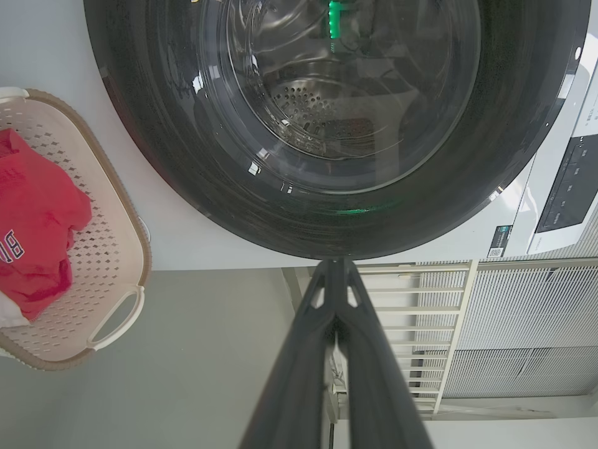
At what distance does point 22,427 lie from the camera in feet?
1.477

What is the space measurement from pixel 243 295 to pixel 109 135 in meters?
0.910

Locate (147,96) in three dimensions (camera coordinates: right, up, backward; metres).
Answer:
(-0.168, 0.143, -0.366)

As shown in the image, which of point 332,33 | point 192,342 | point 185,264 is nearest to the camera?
point 332,33

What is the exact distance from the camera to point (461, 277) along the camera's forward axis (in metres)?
1.808

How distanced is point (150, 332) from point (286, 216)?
511mm

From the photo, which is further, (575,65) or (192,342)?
(192,342)

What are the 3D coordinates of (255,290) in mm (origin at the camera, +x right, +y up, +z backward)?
(-189, -297, -1376)

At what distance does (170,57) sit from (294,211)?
0.745 feet

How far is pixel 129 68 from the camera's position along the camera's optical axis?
35.0cm

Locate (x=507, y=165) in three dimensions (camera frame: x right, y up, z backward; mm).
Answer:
(251, 71, -339)

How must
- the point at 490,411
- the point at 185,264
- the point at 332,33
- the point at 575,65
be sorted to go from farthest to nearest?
1. the point at 490,411
2. the point at 185,264
3. the point at 332,33
4. the point at 575,65

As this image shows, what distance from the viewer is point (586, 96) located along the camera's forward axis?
0.319 meters

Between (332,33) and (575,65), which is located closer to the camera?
(575,65)

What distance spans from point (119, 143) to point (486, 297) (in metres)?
2.205

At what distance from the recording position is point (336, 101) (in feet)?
1.365

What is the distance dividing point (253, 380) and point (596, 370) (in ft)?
9.528

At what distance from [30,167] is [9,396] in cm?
33.9

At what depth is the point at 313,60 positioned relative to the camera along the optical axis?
1.301 ft

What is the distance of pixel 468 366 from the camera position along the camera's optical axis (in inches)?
94.01

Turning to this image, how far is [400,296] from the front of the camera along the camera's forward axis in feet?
6.552

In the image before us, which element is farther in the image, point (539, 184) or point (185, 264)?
point (185, 264)

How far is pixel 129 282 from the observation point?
20.05 inches
